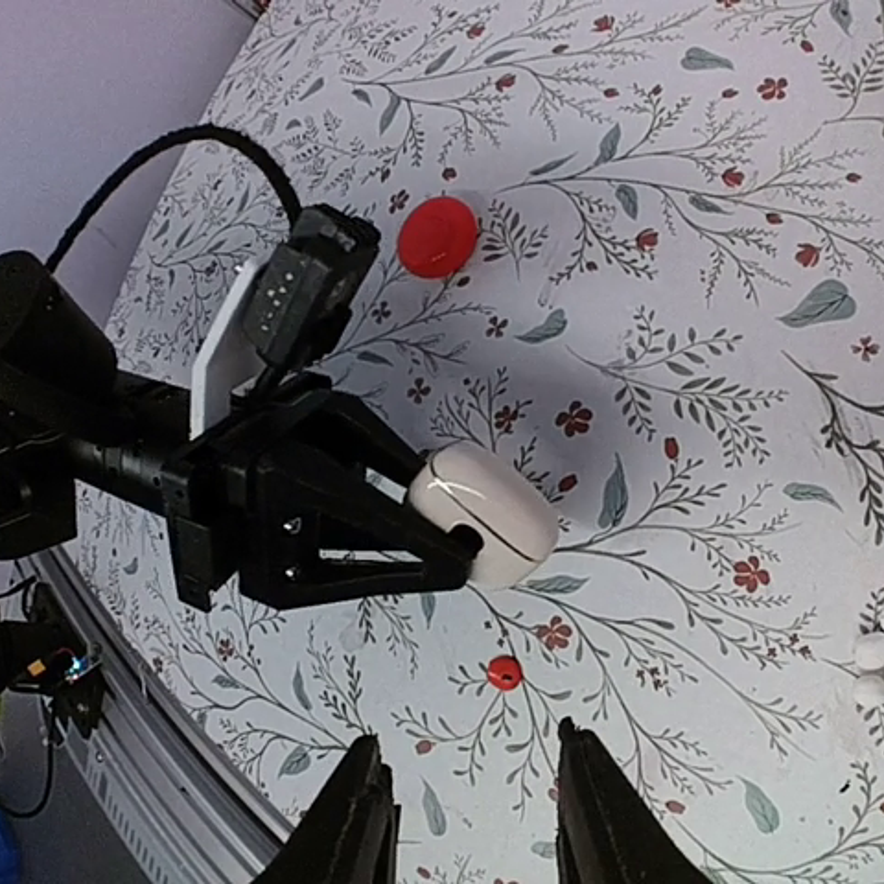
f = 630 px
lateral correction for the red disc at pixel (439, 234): Left
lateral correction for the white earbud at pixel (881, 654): Right
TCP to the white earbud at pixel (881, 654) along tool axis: 6.7 centimetres
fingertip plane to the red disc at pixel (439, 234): 28.4 centimetres
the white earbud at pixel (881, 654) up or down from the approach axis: Down
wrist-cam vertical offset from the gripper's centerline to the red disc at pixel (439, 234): 4.6 centimetres up
